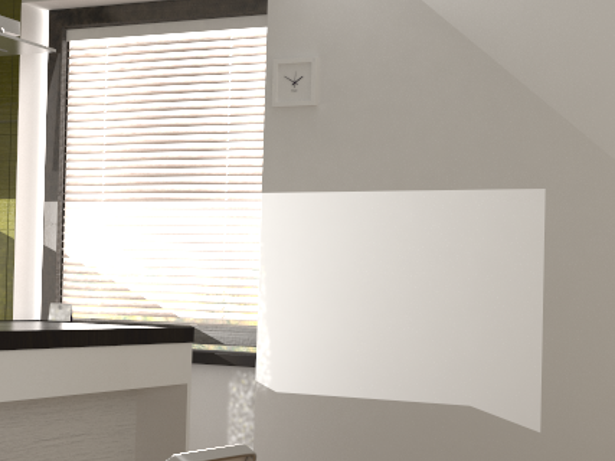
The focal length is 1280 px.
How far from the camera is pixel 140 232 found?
5.48 metres

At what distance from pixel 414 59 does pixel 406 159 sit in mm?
358

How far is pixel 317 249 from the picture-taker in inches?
189

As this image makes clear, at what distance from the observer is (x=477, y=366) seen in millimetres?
4513

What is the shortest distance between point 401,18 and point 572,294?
3.88ft

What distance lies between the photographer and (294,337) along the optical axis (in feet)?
15.8

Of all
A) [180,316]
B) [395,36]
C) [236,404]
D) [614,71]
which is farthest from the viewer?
[180,316]

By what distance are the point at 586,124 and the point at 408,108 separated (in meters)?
0.65

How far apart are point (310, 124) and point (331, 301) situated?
671 millimetres

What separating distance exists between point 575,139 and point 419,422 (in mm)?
1136

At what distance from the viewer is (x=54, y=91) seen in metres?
5.67

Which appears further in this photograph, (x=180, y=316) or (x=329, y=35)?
(x=180, y=316)

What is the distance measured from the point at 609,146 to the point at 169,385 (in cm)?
171

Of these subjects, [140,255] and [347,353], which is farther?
[140,255]

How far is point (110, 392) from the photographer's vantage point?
4.31 meters

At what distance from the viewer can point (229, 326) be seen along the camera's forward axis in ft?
17.2

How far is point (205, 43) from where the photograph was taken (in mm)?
14832

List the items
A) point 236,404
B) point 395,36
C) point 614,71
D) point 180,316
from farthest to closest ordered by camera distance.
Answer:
point 180,316
point 236,404
point 395,36
point 614,71

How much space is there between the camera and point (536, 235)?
14.6 feet

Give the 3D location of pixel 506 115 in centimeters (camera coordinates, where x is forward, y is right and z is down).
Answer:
(453, 69, -40)

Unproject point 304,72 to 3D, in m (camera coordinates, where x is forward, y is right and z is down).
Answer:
(4.84, -0.01, -0.59)

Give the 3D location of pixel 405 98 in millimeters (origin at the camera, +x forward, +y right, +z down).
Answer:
(4690, 354, -474)

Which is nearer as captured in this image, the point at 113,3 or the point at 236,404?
the point at 236,404
